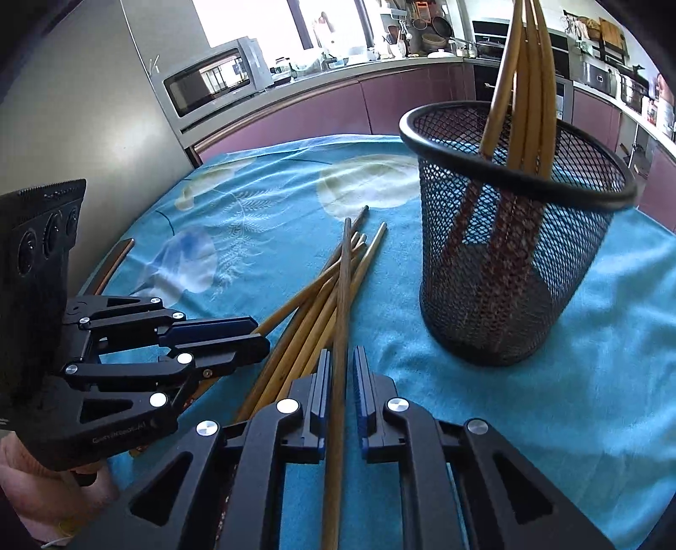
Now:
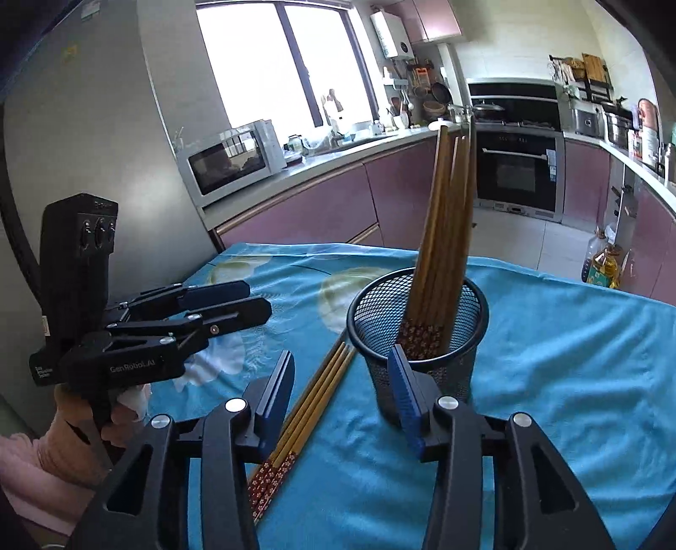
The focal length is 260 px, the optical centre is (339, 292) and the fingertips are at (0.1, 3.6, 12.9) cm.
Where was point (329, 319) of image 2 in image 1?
[334, 208]
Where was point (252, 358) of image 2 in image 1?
[227, 267]
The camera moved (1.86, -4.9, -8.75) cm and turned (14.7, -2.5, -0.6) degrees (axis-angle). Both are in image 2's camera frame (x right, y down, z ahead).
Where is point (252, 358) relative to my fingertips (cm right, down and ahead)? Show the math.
Match in image 1: (227, 267)
Lens distortion: too large to triangulate
Estimated depth: about 30.1 cm
Right of the camera: about -10.6 cm
Down from the camera: about 8.0 cm
Offset = (right, down, depth) - fingertips = (-10.6, 8.0, 30.1) - (0.1, 3.6, 12.9) = (-10.7, 4.4, 17.2) cm
Would the fingertips close on that exact spot? no
